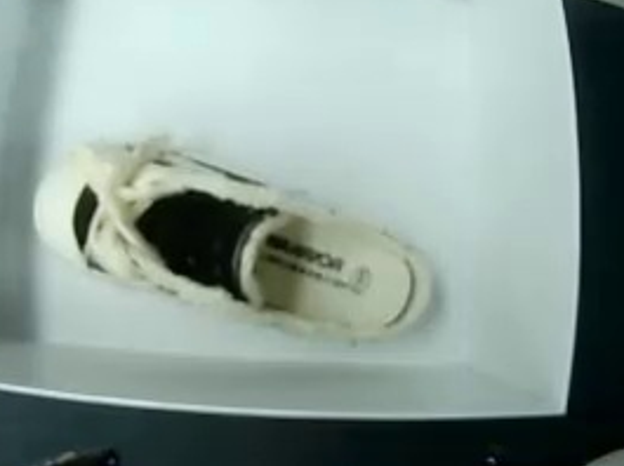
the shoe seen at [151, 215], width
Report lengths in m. A grasp on the shoe seen at [151, 215] requires a jaw opening of about 0.072 m.
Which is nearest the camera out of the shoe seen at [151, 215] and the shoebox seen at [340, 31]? Depth-wise, of the shoe seen at [151, 215] and the shoebox seen at [340, 31], the nearer is the shoe.
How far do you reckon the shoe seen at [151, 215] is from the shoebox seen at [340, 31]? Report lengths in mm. A straight line from the shoe seen at [151, 215] to the shoebox seen at [340, 31] would be 199 mm long.
